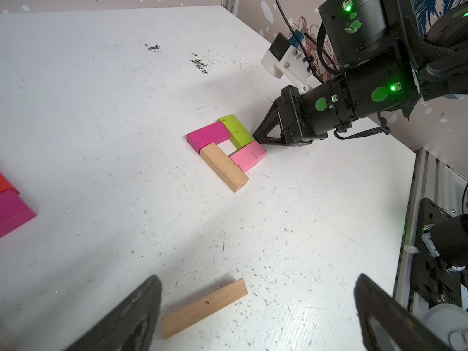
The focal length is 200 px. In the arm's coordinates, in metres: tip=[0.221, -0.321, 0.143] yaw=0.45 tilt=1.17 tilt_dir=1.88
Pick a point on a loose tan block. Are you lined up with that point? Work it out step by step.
Loose tan block: pixel (203, 306)
Spot straight below the gripper: (218, 310)
Error right in the picture ≈ -0.015 m
Error up in the picture ≈ 0.002 m
Picture right, in the arm's axes = (cos(yaw), sin(yaw)) = (cos(0.45), sin(0.45)) = (0.900, 0.435)
Picture up, in the arm's axes = (-sin(yaw), cos(yaw)) = (-0.435, 0.900)
Move = error right × picture right + error up × picture up = -0.015 × (0.900, 0.435) + 0.002 × (-0.435, 0.900) = (-0.014, -0.005) m
Target = tip + move = (0.221, -0.321) + (-0.014, -0.005) = (0.207, -0.326) m
Distance to move = √((-0.014)² + (-0.005)²) = 0.015 m
Lined up (within 0.02 m)? 0.015 < 0.02, so yes
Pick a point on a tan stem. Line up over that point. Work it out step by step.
Tan stem: pixel (224, 167)
Spot straight below the gripper: (218, 310)
Error right in the picture ≈ -0.010 m, after correcting for the viewing angle (in raw pixels, the point is right of the landing spot)
Error up in the picture ≈ 0.157 m
Picture right, in the arm's axes = (cos(yaw), sin(yaw)) = (cos(0.45), sin(0.45)) = (0.900, 0.435)
Picture up, in the arm's axes = (-sin(yaw), cos(yaw)) = (-0.435, 0.900)
Move = error right × picture right + error up × picture up = -0.010 × (0.900, 0.435) + 0.157 × (-0.435, 0.900) = (-0.077, 0.137) m
Target = tip + move = (0.221, -0.321) + (-0.077, 0.137) = (0.144, -0.184) m
Distance to move = √((-0.077)² + 0.137²) = 0.157 m
Lined up before the move (within 0.02 m)? 0.157 ≥ 0.02, so no
